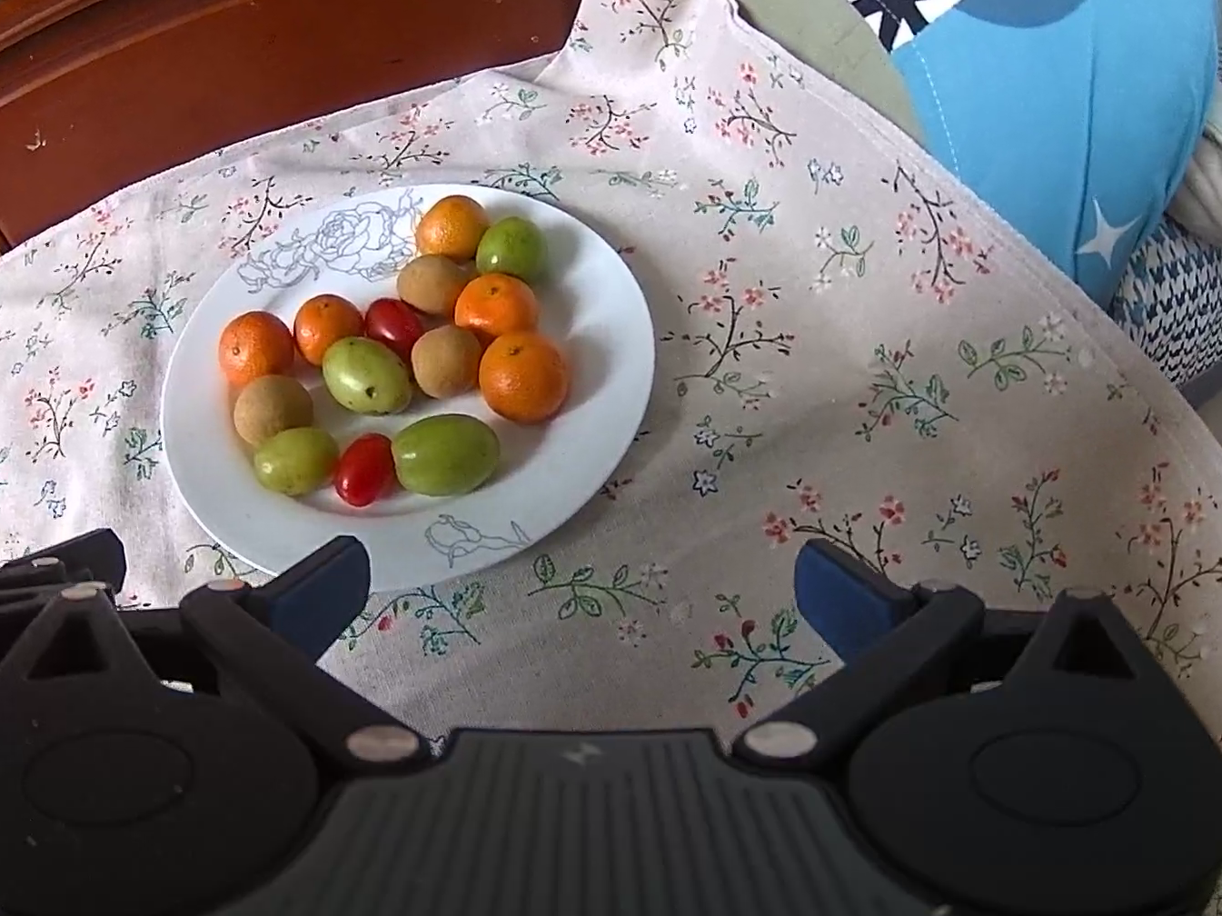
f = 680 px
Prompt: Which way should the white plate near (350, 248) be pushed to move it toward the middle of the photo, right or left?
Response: right

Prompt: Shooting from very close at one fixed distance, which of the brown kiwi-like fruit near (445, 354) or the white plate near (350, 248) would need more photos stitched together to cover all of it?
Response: the white plate

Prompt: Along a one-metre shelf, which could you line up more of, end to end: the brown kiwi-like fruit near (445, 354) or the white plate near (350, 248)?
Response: the brown kiwi-like fruit

